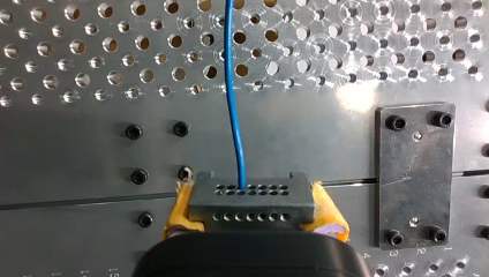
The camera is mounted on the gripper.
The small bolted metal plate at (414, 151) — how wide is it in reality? I'd put it at 49 mm.
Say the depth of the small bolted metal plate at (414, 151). It's about 231 mm away.
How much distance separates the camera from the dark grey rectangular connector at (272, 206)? I'd say 108 mm.
